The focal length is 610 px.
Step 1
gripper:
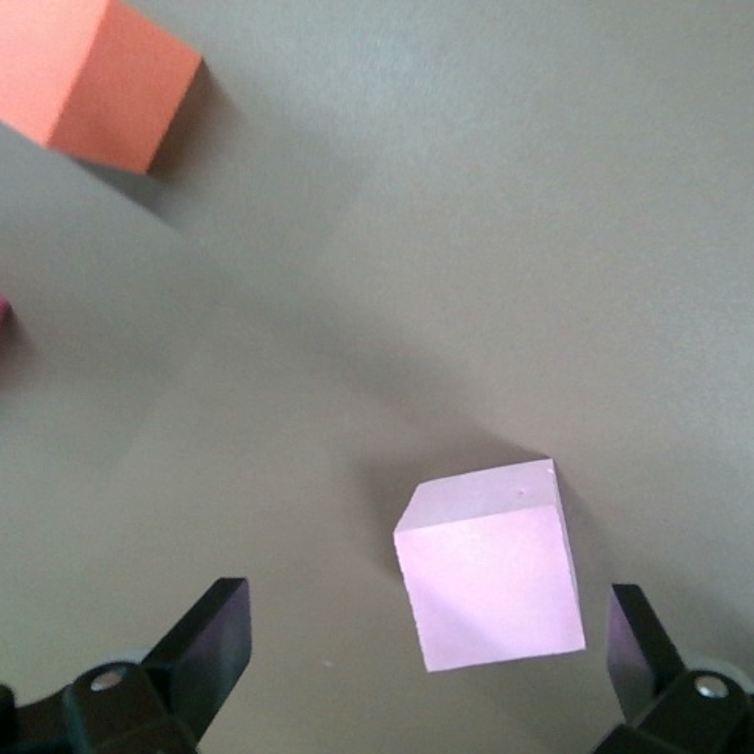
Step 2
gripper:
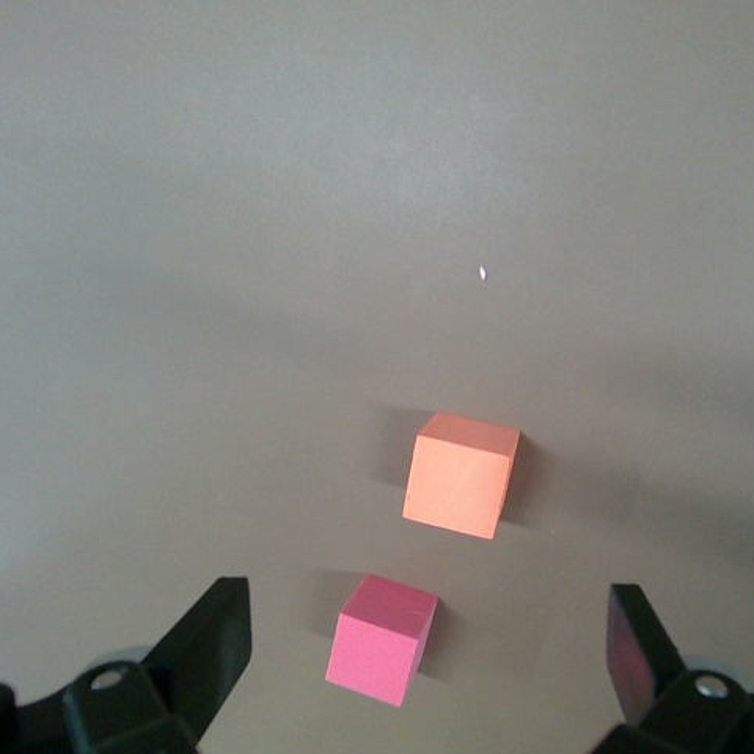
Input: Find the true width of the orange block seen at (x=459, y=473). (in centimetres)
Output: 6.3
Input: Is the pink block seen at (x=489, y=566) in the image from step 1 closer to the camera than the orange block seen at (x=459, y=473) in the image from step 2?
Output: yep
